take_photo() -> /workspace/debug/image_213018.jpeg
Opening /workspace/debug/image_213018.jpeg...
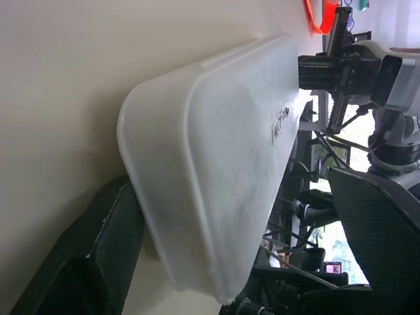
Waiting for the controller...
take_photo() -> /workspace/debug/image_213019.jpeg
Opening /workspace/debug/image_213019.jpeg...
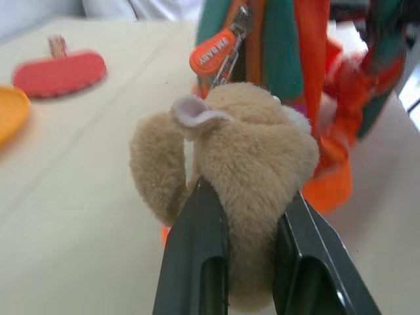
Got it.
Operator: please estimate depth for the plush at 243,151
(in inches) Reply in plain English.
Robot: The distance from the camera to the plush at 243,151 comes out to 2.8 in.
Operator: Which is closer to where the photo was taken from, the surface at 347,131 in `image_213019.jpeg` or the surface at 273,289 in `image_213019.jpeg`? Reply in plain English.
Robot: Comparing how far the surface at 347,131 in `image_213019.jpeg` and the surface at 273,289 in `image_213019.jpeg` are from the camera, the nearer is the surface at 273,289 in `image_213019.jpeg`.
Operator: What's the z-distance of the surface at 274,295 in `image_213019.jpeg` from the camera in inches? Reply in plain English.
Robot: The depth of the surface at 274,295 in `image_213019.jpeg` is 2.7 in.
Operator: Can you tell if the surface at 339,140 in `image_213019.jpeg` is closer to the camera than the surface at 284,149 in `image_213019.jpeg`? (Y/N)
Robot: N
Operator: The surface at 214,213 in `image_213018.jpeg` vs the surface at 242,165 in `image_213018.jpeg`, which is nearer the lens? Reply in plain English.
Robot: Of the surface at 214,213 in `image_213018.jpeg` and the surface at 242,165 in `image_213018.jpeg`, the shallower in depth is the surface at 214,213 in `image_213018.jpeg`.
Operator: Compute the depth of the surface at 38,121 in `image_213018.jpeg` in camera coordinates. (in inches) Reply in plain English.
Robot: The scene depth at the surface at 38,121 in `image_213018.jpeg` is 2.6 in.
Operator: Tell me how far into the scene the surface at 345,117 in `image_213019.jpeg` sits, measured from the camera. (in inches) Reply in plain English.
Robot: Relative to the camera, the surface at 345,117 in `image_213019.jpeg` sits at a depth of 10.3 in.
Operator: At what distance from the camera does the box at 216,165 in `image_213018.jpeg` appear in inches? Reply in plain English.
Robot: From the lens, the box at 216,165 in `image_213018.jpeg` is about 2.9 in away.
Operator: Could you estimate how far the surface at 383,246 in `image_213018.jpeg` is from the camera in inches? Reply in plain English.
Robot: Judging by eye, the surface at 383,246 in `image_213018.jpeg` is 2.7 in from the camera.
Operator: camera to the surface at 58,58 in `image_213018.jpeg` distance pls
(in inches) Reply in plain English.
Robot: Along the camera's viewing axis, the surface at 58,58 in `image_213018.jpeg` is 2.7 in out.
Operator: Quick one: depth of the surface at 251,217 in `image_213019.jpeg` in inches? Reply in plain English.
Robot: From where the picture was taken, the surface at 251,217 in `image_213019.jpeg` is about 2.5 in away.
